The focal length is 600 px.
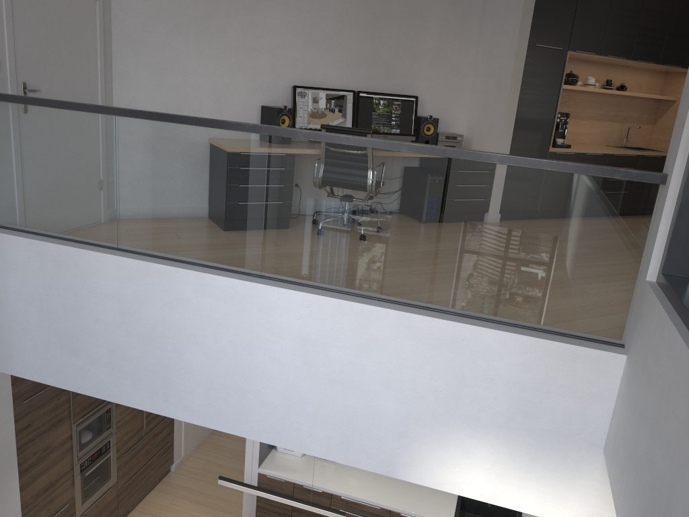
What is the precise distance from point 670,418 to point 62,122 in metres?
3.63

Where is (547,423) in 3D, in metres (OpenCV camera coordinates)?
(1.08, 0.88, 3.19)

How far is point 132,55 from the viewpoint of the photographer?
5031 millimetres

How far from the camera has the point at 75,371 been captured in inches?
161

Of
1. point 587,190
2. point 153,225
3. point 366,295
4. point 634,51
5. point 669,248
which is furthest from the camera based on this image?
point 634,51

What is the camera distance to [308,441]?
367 cm

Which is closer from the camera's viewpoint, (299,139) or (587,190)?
(587,190)

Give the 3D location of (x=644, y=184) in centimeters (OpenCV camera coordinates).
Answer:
(144, -35, 285)

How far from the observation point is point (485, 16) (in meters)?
6.51

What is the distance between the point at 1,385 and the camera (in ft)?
14.5

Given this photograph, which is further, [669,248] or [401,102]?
[401,102]

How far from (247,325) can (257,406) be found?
0.54 m

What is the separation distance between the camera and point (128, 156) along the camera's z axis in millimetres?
3649

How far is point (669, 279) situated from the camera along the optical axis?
2.70m

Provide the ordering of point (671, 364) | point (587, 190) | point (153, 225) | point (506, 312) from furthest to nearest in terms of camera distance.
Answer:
point (153, 225)
point (506, 312)
point (587, 190)
point (671, 364)

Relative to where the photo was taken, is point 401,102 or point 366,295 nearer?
point 366,295

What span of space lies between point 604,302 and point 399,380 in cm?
117

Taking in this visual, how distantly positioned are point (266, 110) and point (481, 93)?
254 cm

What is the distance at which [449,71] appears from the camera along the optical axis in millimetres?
6556

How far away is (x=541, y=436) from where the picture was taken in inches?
127

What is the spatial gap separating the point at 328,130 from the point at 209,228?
1.99m

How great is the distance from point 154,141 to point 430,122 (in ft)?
11.5

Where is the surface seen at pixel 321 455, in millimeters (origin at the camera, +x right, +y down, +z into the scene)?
(-143, 1209, 3666)
